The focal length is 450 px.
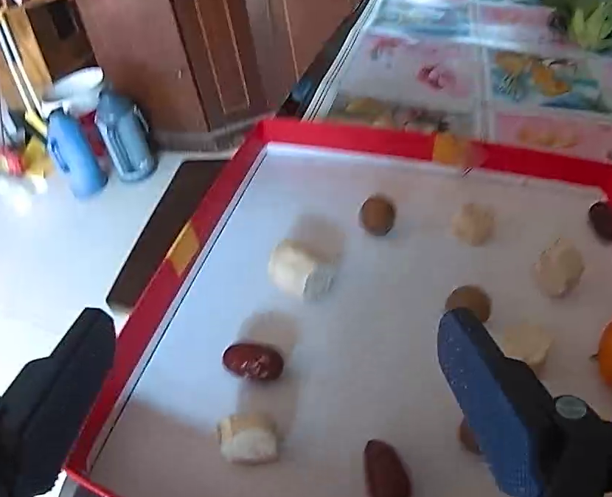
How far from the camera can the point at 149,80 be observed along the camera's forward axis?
58.39 inches

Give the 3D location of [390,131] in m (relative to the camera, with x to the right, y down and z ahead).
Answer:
(0.058, -0.078, 0.298)

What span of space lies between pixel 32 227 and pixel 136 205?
453 millimetres

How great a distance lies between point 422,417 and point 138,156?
1568 millimetres

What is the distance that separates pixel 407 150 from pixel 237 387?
0.192m

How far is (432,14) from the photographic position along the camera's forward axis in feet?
1.751

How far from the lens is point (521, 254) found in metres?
0.247

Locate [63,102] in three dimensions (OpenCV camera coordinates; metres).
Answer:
(-0.948, -0.552, 1.529)

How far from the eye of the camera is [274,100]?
161.7cm

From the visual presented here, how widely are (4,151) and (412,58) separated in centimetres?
204.8

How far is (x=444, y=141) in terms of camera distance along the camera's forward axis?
0.289 m

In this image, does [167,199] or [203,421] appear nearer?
[203,421]

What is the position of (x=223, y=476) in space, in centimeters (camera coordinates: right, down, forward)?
(-3.4, 10.1, 17.8)

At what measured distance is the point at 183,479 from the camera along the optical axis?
178mm

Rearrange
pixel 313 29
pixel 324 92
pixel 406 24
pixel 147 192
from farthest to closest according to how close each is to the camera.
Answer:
pixel 147 192
pixel 313 29
pixel 406 24
pixel 324 92

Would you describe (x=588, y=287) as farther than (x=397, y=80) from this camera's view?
No

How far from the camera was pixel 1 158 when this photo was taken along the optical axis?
1.764 metres

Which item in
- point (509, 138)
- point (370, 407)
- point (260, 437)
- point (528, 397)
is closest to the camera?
point (528, 397)

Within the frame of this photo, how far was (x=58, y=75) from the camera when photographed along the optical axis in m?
1.694

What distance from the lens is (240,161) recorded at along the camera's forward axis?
290 mm

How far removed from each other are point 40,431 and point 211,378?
0.147 m

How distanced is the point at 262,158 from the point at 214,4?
1246 mm

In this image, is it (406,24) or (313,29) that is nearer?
(406,24)
